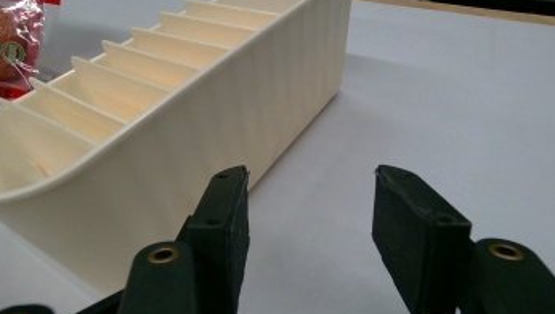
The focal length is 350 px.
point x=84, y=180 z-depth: 0.102 m.
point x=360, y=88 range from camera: 0.278 m.
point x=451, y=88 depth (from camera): 0.270 m.
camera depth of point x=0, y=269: 0.182 m.
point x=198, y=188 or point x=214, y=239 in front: Point x=214, y=239.
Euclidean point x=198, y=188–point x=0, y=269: 0.125 m.
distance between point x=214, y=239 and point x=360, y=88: 0.233 m.
